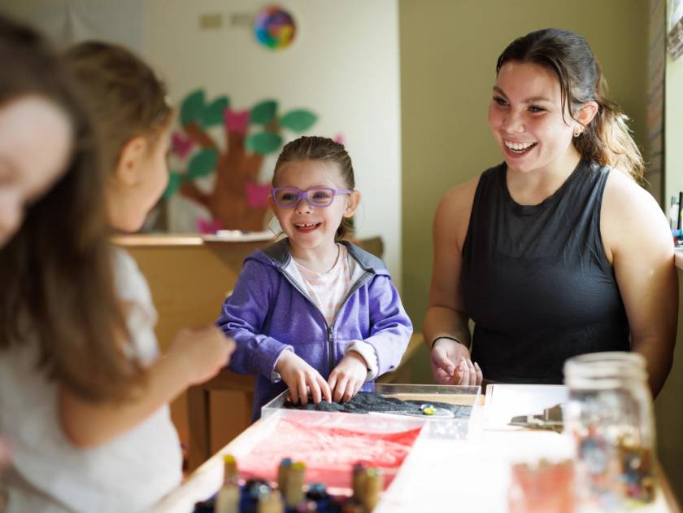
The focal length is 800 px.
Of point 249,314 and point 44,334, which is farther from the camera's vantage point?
point 249,314

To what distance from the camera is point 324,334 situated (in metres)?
1.83

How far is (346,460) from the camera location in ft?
3.98

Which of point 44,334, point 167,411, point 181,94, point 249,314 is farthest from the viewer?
point 181,94

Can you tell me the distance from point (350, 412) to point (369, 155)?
7.71ft

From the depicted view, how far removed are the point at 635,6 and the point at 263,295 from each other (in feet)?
7.20

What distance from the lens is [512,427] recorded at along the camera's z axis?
1386 millimetres

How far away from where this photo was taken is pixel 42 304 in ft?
3.07

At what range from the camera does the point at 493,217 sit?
6.63 ft

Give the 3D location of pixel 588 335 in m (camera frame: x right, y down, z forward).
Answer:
(0.59, 0.19, 1.92)

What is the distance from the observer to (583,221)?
1906mm

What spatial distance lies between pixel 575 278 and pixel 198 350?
45.3 inches

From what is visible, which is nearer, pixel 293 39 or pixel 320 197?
pixel 320 197

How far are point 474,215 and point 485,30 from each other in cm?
156

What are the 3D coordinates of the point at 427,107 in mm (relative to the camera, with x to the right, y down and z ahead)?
(376, -654, 3494)

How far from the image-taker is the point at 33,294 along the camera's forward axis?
95 cm

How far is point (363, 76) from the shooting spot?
12.2ft

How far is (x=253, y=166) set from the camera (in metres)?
3.99

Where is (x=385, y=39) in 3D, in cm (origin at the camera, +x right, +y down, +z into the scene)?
(20, -98, 362)

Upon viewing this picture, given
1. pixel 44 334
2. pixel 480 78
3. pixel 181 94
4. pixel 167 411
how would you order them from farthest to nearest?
pixel 181 94, pixel 480 78, pixel 167 411, pixel 44 334

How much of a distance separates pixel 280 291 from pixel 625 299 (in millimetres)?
822

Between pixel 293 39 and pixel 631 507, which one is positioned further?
pixel 293 39

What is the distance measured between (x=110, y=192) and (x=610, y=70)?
262cm
